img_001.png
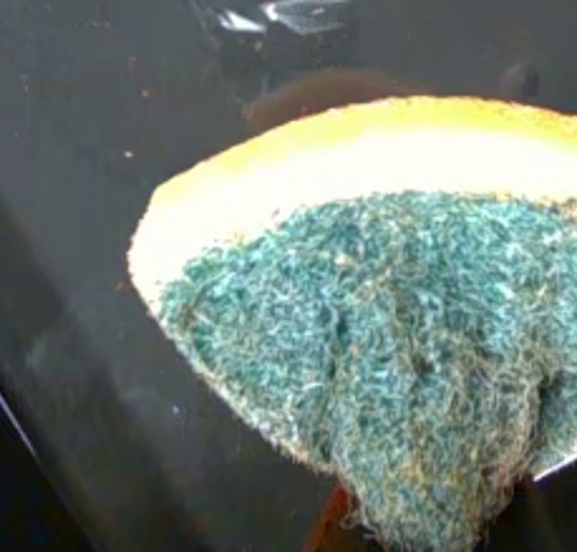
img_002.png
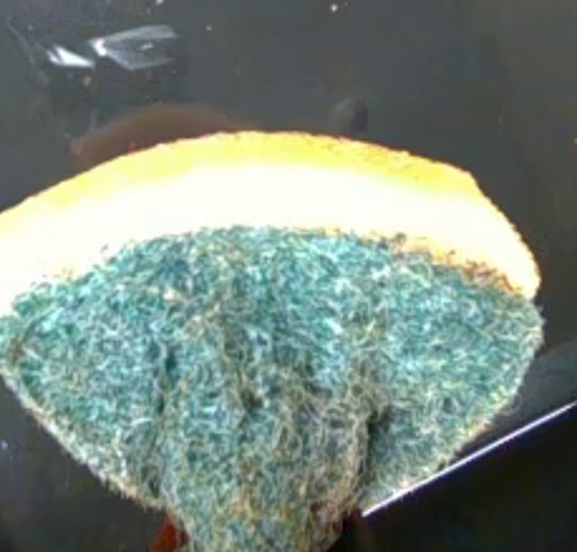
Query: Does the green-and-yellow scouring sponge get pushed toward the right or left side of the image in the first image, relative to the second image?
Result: Right
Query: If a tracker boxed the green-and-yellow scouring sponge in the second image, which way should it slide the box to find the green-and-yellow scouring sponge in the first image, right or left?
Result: Right
